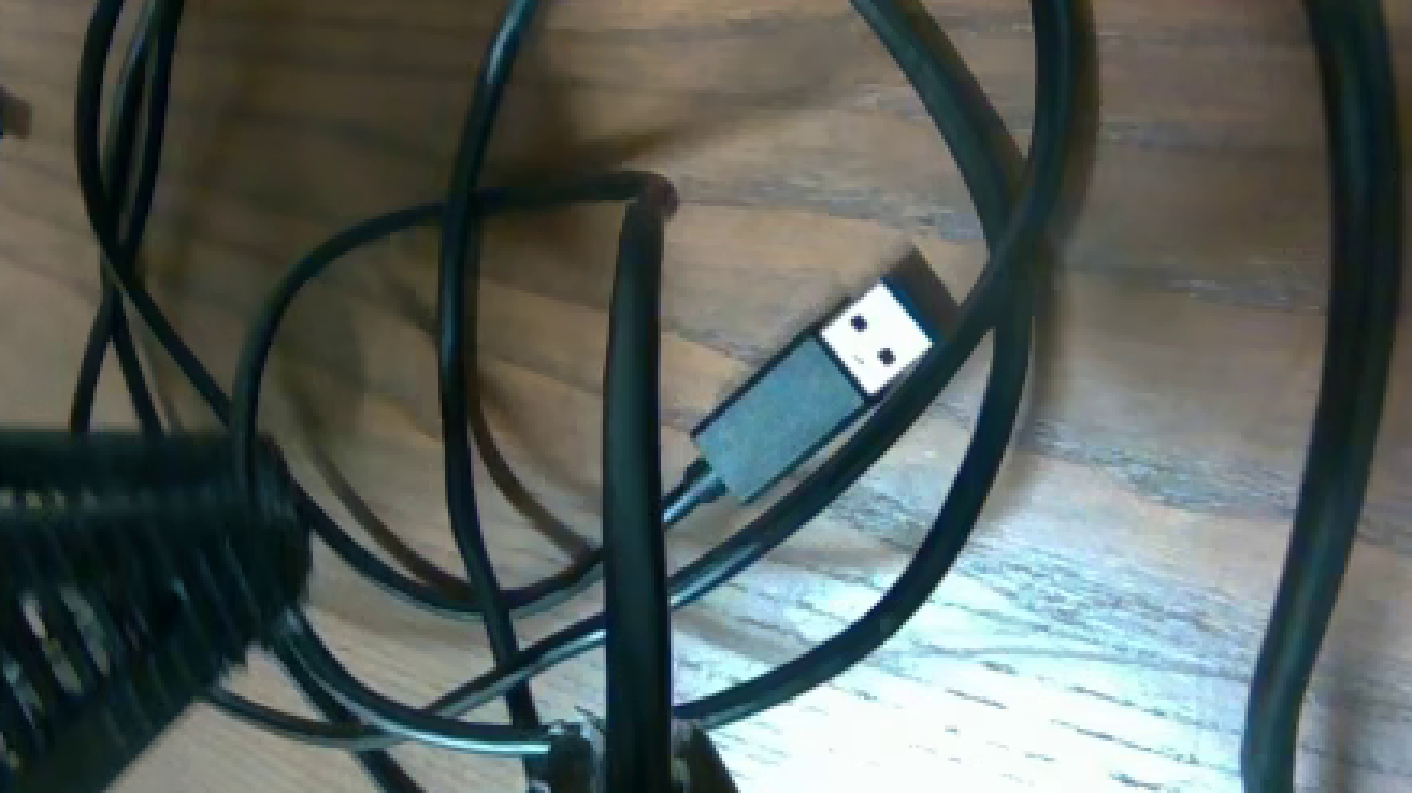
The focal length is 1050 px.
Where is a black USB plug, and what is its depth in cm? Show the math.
Location: (833, 372)
Endpoints: (717, 473), (916, 299)
Span in pixels = sqrt((916 - 717)^2 + (473 - 299)^2) = 264 px
True span: about 4.0 cm
Depth = focal length * true span / span in pixels = 1050 * 4.0 / 264 = 15.9 cm
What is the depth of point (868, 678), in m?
0.16
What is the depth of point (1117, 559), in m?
0.14
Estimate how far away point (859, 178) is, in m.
0.15
